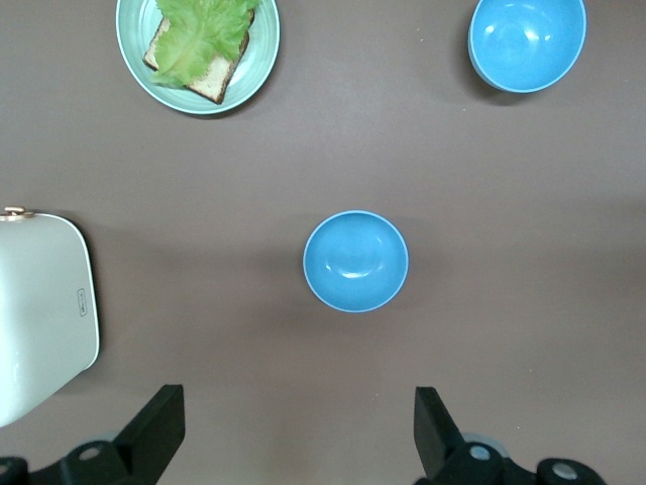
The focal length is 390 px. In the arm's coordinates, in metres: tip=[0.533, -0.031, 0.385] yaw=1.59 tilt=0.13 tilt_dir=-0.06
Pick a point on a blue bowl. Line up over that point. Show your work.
Blue bowl: pixel (355, 258)
Where the gripper would land: (321, 232)
Error right in the image ≈ 0.047 m
Error up in the image ≈ -0.040 m
Image right, in the arm's axes = (cos(yaw), sin(yaw)) = (cos(1.59), sin(1.59)) = (-0.019, 1.000)
Image up, in the arm's axes = (-sin(yaw), cos(yaw)) = (-1.000, -0.019)
Move = error right × image right + error up × image up = 0.047 × (-0.019, 1.000) + (-0.040) × (-1.000, -0.019) = (0.039, 0.048) m
Target = tip + move = (0.533, -0.031) + (0.039, 0.048) = (0.572, 0.017) m
Length of the move = √(0.039² + 0.048²) = 0.062 m
Already lined up (within 0.02 m)? 0.062 ≥ 0.02, so no
